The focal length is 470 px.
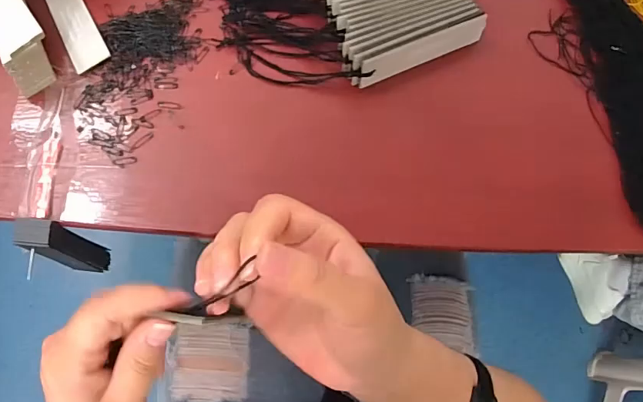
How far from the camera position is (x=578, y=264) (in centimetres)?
101.6

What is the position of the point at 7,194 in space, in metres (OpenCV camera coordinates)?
(-0.240, -0.004, 0.308)

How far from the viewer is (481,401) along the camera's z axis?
286mm

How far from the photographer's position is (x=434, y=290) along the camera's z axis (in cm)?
57.5

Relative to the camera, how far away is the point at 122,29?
356 millimetres

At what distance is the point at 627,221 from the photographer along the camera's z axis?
1.195ft

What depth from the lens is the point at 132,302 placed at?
0.205 meters

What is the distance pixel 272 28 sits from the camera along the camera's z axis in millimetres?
363

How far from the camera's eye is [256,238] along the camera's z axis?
203 millimetres

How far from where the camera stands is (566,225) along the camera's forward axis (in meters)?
0.357
